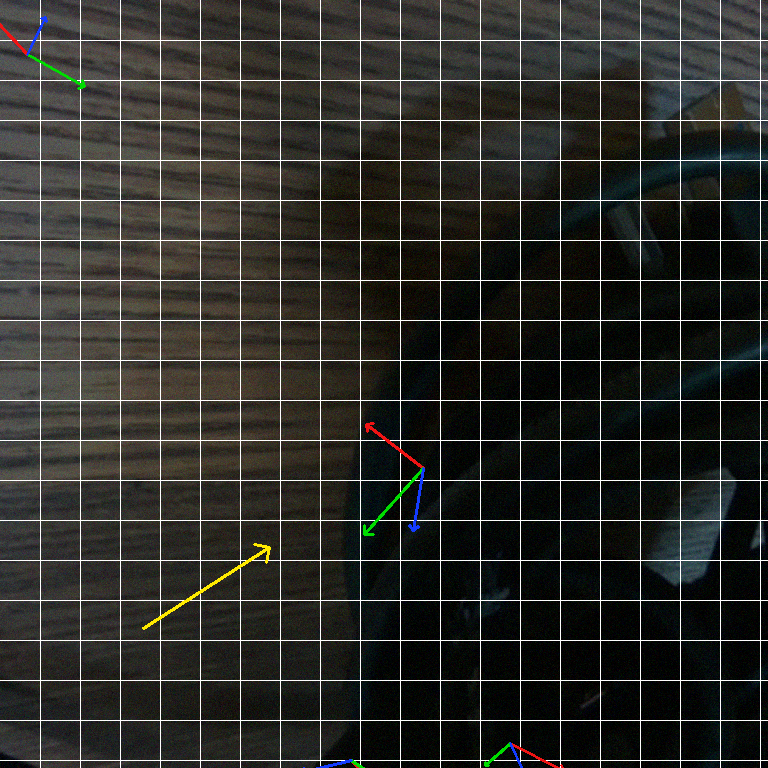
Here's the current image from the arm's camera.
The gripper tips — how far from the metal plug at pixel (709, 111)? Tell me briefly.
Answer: Roughly 3.2 in.
